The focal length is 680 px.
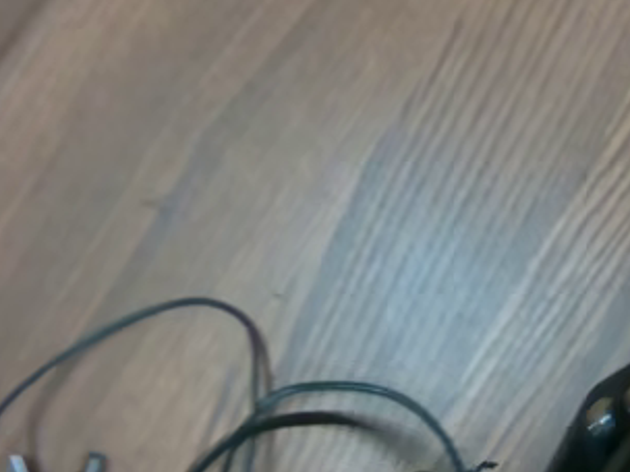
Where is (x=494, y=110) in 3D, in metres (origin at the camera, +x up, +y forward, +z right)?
(0.078, 0.410, 0.111)

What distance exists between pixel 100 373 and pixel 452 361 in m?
0.21

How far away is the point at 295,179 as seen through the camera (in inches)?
17.00

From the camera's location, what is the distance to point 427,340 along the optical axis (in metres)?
0.39

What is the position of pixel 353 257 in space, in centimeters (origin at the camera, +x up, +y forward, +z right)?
(-1.3, 41.0, 2.4)

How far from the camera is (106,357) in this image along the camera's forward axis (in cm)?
43.4

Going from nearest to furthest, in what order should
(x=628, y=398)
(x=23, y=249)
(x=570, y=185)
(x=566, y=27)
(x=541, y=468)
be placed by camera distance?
(x=628, y=398), (x=541, y=468), (x=570, y=185), (x=566, y=27), (x=23, y=249)

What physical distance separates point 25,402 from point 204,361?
0.364 feet

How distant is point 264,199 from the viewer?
1.423 feet

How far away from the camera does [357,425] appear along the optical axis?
385 mm

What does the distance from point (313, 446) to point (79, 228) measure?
203mm

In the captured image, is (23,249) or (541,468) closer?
(541,468)

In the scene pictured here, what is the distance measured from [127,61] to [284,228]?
0.529 feet

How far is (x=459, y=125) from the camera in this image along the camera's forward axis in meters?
0.41

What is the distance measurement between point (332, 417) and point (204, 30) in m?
0.27

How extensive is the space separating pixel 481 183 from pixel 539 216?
0.04 m

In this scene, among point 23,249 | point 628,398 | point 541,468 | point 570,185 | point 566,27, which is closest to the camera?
point 628,398

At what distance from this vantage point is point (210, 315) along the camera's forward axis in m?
0.42

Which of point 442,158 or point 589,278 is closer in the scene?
point 589,278

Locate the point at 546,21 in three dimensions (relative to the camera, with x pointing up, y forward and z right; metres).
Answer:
(0.137, 0.415, 0.146)

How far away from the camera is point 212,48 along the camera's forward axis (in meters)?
0.47

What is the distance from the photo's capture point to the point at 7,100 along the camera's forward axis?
49.8 centimetres

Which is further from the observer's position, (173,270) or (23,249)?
(23,249)
